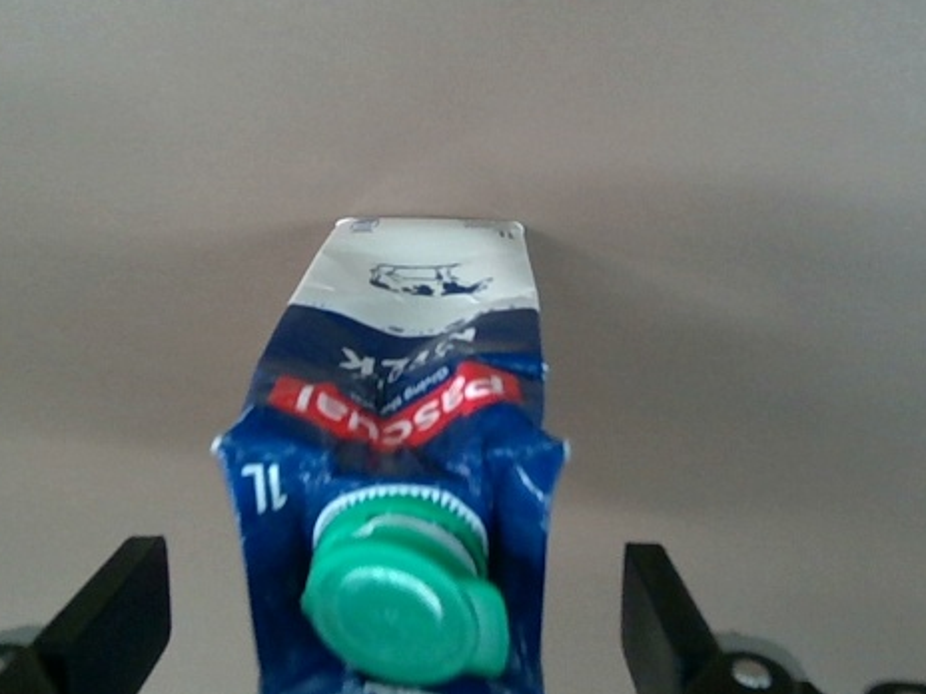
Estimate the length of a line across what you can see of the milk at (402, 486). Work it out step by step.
Real size ≈ 5.6 cm
Opposite edges: (228, 486), (555, 486)
Size in the image = 555 - 228 = 327 px
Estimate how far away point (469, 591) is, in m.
0.12
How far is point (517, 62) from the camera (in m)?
0.29
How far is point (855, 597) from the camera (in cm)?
35.5
